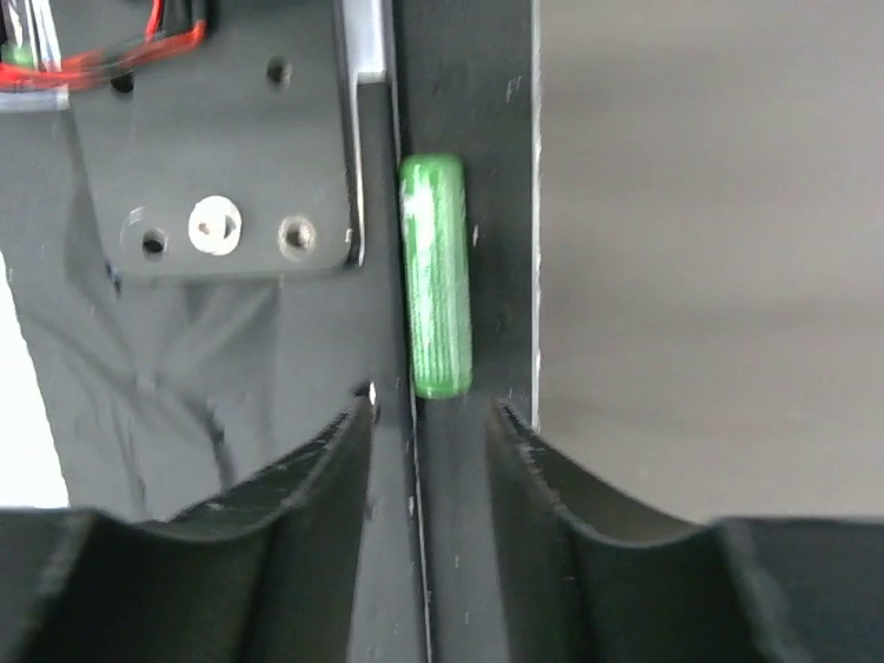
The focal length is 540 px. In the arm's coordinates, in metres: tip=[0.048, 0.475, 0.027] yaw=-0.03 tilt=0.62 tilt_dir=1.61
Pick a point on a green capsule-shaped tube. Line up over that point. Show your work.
Green capsule-shaped tube: at (434, 200)
Going straight down, the gripper lands at: (431, 392)
Error right in the picture ≈ 0.001 m
Error up in the picture ≈ 0.056 m
Picture right, in the arm's axes = (cos(yaw), sin(yaw)) = (cos(-0.03), sin(-0.03)) = (1.000, -0.030)
Picture up, in the arm's axes = (-sin(yaw), cos(yaw)) = (0.030, 1.000)
Move = error right × picture right + error up × picture up = 0.001 × (1.000, -0.030) + 0.056 × (0.030, 1.000) = (0.003, 0.056) m
New position = tip + move = (0.048, 0.475) + (0.003, 0.056) = (0.051, 0.531) m
Distance to move = √(0.003² + 0.056²) = 0.056 m
Lined up to begin with (within 0.02 m)? 0.056 ≥ 0.02, so no
